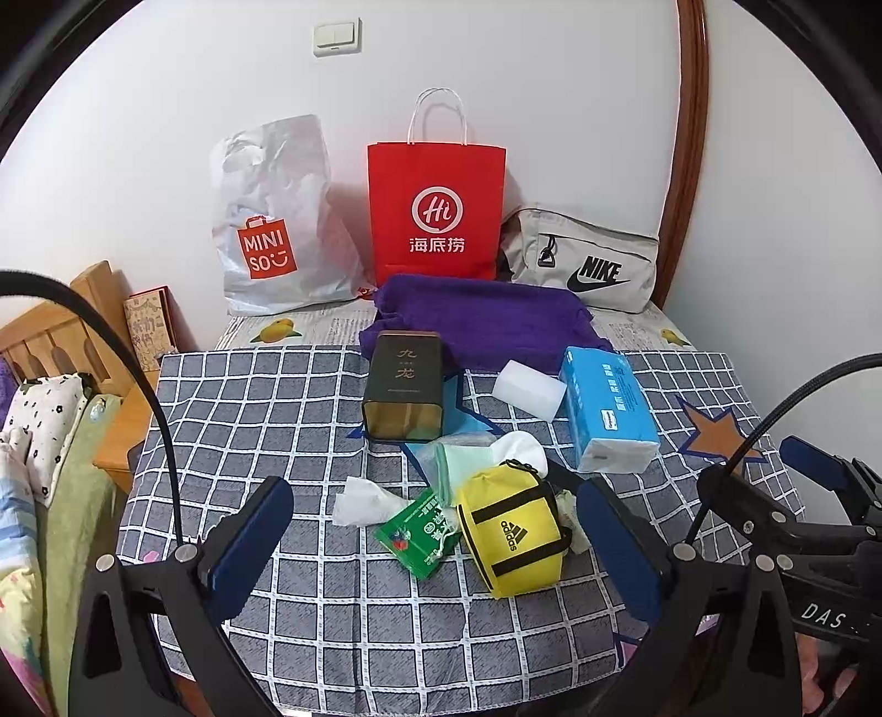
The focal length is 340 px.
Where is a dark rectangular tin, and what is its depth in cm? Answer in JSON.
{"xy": [405, 389], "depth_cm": 33.2}
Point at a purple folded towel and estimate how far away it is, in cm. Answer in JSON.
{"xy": [485, 320], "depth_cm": 53.8}
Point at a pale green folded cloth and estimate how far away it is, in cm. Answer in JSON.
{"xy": [463, 461], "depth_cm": 31.4}
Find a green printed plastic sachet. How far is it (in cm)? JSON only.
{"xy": [422, 533], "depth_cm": 26.6}
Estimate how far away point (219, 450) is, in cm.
32.8
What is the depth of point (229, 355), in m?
0.420
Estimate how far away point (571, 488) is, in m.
0.292
